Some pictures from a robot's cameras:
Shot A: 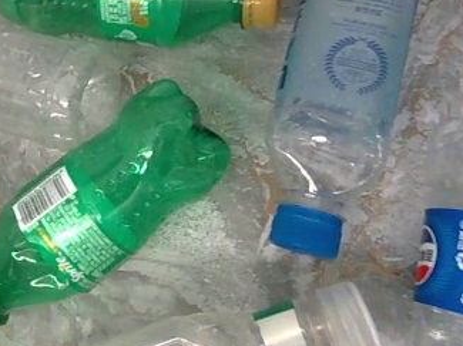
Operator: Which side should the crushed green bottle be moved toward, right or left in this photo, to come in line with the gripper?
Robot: right
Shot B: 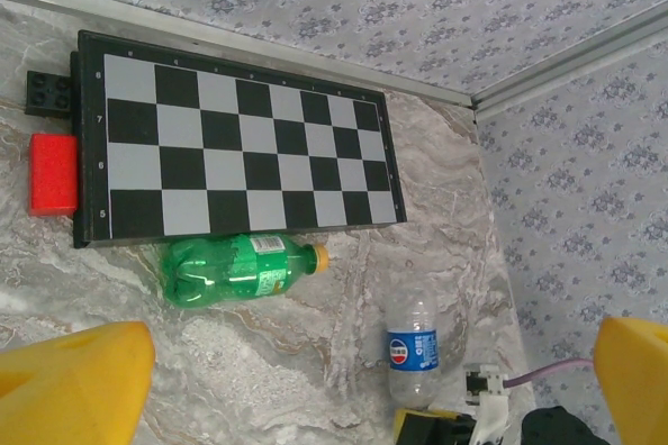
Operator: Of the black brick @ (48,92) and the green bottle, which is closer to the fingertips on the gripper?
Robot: the green bottle
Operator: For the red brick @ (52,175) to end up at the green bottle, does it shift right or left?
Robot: right
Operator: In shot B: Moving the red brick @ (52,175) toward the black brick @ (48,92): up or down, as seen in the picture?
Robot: up
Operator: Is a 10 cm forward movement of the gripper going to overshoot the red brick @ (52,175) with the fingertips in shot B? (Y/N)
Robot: N
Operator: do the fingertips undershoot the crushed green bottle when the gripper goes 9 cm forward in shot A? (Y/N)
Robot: Y
